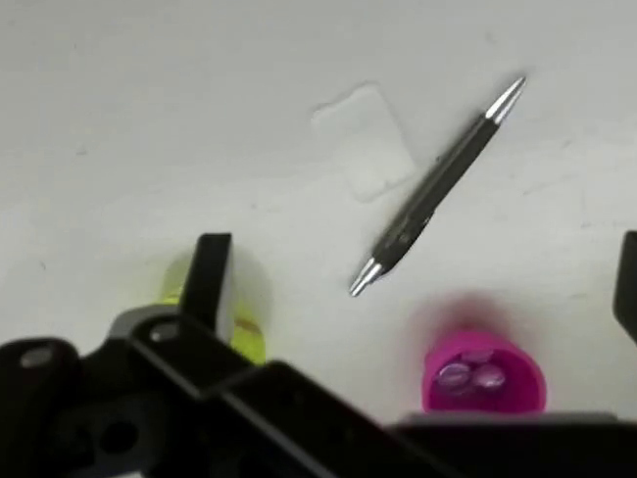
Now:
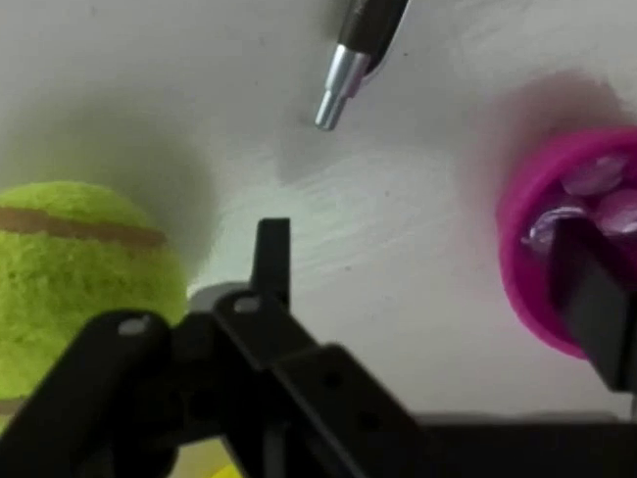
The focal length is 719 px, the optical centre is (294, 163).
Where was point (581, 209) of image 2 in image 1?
[467, 367]
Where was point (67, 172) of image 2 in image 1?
hidden
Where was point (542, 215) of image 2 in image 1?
[448, 366]
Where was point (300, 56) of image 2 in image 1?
[350, 257]
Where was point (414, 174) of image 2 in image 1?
[389, 329]
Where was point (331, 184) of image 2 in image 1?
[346, 323]
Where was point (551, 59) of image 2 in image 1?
[470, 292]
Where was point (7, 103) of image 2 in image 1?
[194, 239]
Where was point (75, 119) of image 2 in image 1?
hidden
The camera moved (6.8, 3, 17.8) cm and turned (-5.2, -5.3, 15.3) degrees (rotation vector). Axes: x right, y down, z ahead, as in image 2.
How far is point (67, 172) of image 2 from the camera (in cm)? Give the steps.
Match in image 1: hidden, so can't triangulate
Depth ≈ 20.2 cm
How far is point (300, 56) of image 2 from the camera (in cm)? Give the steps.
Match in image 1: (350, 257)
Lens distortion: small
Corrected for the turn = (350, 257) rotated by (5.2, 5.3, -15.3) degrees = (431, 166)
Disparity in x = 431 − 300 = 131 px
Pixels from centre = 431 − 294 = 137 px
Depth = (focal length × move right − pixels from centre × move ahead) ÷ disparity = (719 × 6.8 − 137 × 17.8) ÷ 131 = (4889.2 − 2438.6) ÷ 131 = 2450.6 ÷ 131 = 18.7 cm
